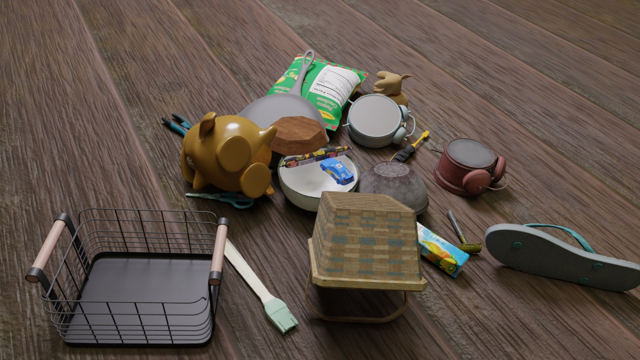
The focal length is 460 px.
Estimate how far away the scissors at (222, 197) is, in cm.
87.0
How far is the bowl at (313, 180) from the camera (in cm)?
87.7
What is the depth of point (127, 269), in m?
0.594
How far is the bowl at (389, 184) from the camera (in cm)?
86.4
